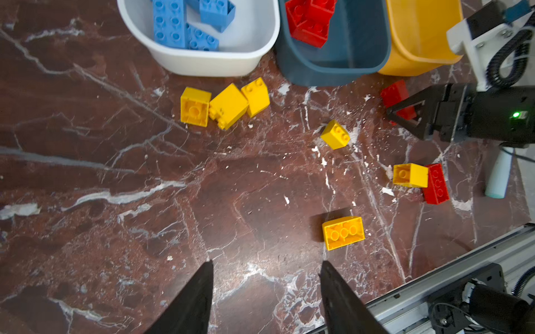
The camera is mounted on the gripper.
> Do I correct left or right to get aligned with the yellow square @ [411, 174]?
right
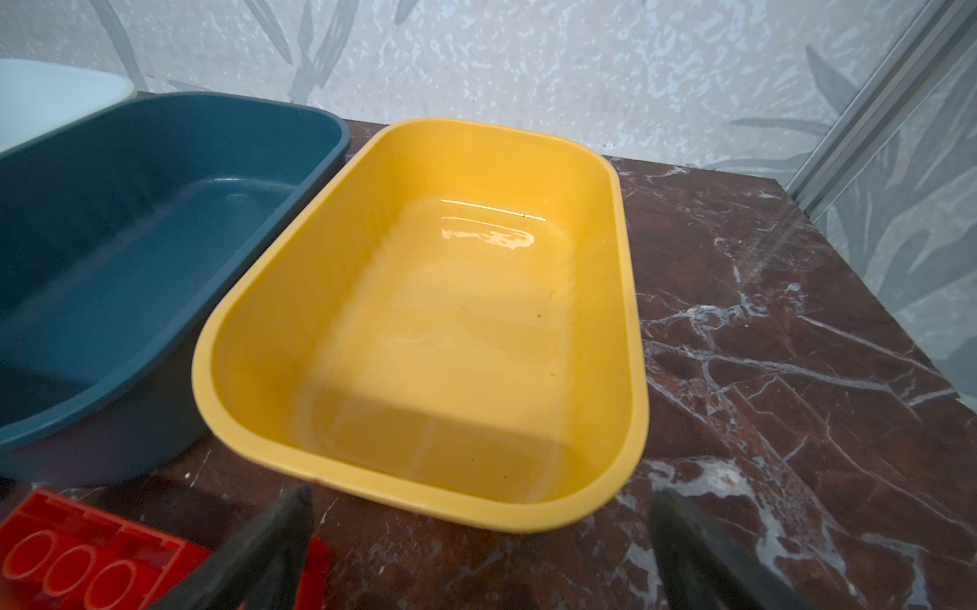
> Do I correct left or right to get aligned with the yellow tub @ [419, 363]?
left
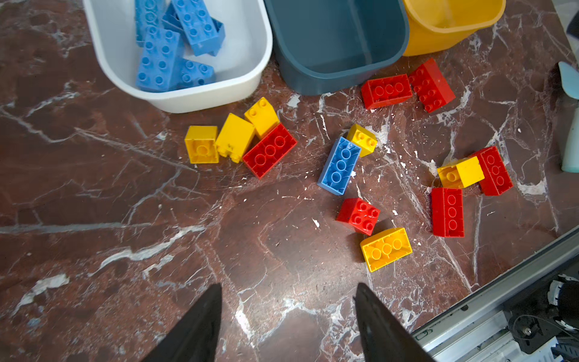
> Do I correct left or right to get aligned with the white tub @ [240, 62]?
left
